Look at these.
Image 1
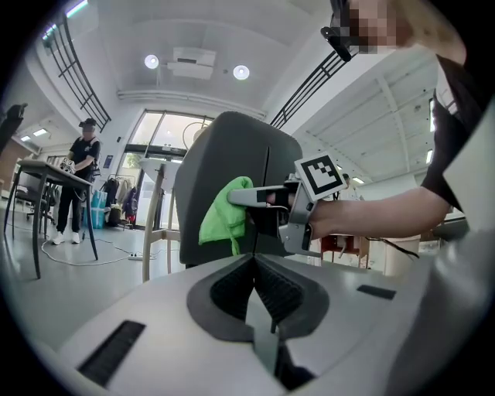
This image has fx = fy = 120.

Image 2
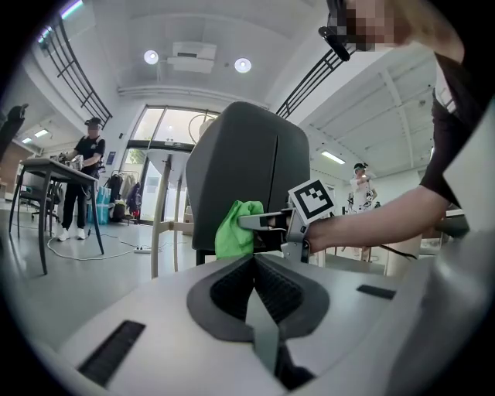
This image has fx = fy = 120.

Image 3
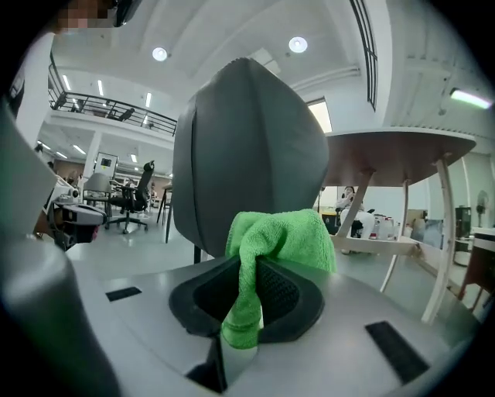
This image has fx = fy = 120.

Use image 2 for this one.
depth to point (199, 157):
0.27 m.
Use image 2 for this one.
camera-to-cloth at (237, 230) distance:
0.25 m.
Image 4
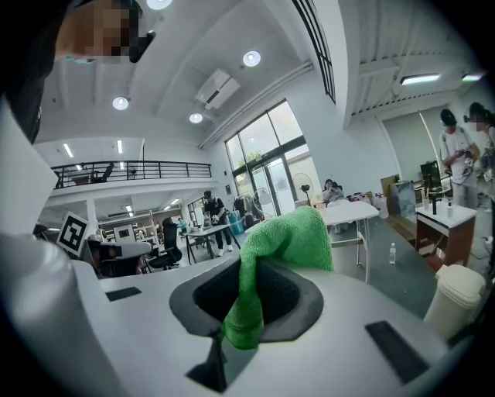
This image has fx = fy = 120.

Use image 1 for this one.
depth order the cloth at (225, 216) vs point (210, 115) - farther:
Point (210, 115).
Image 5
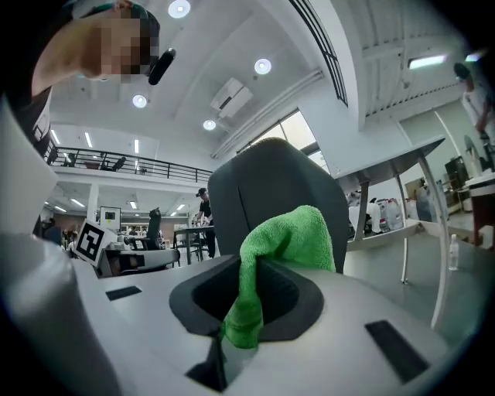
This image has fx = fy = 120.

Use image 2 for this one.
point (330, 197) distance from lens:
0.17 m.
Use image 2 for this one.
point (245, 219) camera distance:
0.24 m.
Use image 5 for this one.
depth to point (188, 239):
1.37 m.
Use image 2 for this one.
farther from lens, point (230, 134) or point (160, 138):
Point (160, 138).
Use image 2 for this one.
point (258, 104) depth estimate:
3.89 m.
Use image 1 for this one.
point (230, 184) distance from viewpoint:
0.23 m.
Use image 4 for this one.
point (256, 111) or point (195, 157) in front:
Point (256, 111).
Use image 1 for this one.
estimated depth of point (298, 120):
2.09 m.
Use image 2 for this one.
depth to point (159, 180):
3.08 m.
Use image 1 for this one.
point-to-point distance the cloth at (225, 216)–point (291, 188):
0.12 m.
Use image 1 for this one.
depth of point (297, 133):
2.23 m.
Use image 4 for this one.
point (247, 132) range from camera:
4.91 m.
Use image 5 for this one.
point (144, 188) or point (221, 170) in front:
Point (221, 170).
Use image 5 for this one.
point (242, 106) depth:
3.93 m.
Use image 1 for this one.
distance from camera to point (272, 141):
0.32 m.
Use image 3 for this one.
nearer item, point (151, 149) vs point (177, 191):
Point (177, 191).
